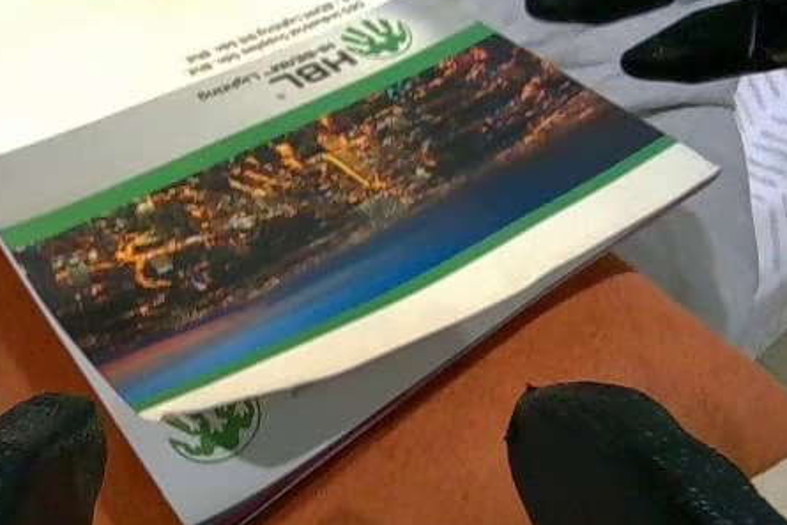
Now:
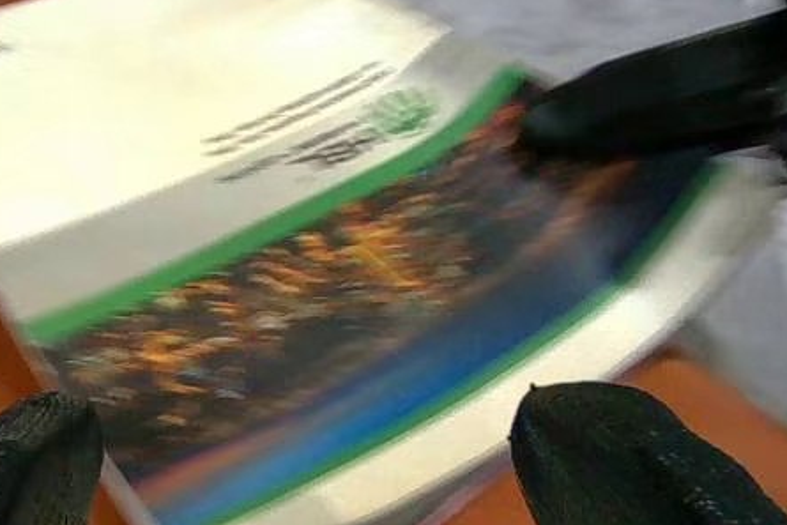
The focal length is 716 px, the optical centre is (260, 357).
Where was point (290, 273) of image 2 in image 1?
[263, 178]
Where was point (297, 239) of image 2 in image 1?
[271, 149]
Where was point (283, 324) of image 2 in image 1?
[254, 223]
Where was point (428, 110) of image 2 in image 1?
[399, 37]
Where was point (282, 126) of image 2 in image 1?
[260, 47]
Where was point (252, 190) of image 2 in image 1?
[231, 101]
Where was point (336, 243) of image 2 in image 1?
[310, 151]
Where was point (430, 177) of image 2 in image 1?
[403, 94]
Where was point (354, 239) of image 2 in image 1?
[327, 147]
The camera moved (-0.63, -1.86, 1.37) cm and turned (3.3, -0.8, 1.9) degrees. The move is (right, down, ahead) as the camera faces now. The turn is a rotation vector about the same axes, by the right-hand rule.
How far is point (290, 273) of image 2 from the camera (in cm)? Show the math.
In image 1: (263, 178)
Lens distortion: small
Without the rotation = (263, 178) rotated by (-3.3, 0.8, -1.9) degrees = (268, 221)
Shift in y = 221 - 273 = -52 px
Pixels from centre = 221 - 357 = -136 px
Depth = (focal length * move down - pixels from centre * move ahead) / shift = (716 * (-1.86) - (-136) * 1.37) / (-52) = (-1331.76 - (-186.32)) / (-52) = -1145.44 / (-52) = 22.0 cm
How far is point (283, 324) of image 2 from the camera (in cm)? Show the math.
In image 1: (254, 223)
Lens distortion: small
Without the rotation = (254, 223) rotated by (-3.3, 0.8, -1.9) degrees = (260, 265)
Shift in y = 265 - 324 = -59 px
Pixels from centre = 265 - 357 = -92 px
Depth = (focal length * move down - pixels from centre * move ahead) / shift = (716 * (-1.86) - (-92) * 1.37) / (-59) = (-1331.76 - (-126.04)) / (-59) = -1205.72 / (-59) = 20.4 cm
